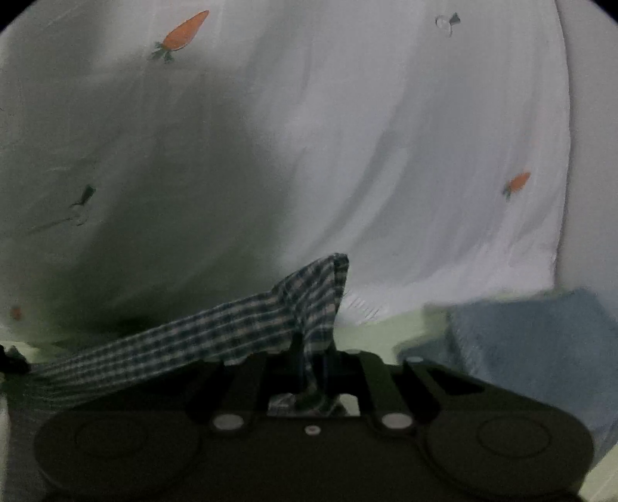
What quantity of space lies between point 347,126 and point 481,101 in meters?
0.194

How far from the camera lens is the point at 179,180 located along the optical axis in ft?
0.853

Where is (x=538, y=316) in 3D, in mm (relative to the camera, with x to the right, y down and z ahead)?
(272, 57, 270)

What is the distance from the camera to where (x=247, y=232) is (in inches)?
12.17

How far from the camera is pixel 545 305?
27.8cm

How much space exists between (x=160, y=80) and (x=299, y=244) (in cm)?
23.8

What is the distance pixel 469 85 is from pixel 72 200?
1.587 feet

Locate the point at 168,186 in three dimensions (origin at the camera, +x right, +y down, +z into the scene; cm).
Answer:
(-14.7, -8.4, 25.9)

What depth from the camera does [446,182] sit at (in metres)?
0.330

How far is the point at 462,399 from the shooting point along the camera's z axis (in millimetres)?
60

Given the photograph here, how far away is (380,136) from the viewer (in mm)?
286

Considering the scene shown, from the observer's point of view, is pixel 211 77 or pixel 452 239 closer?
pixel 211 77

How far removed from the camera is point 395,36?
0.232m

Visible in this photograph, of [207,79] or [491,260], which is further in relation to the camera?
[491,260]

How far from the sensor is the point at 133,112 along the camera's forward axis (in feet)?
0.692

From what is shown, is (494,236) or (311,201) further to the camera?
(494,236)

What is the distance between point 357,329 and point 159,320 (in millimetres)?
280

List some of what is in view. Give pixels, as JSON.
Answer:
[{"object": "checked garment", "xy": [216, 332]}]
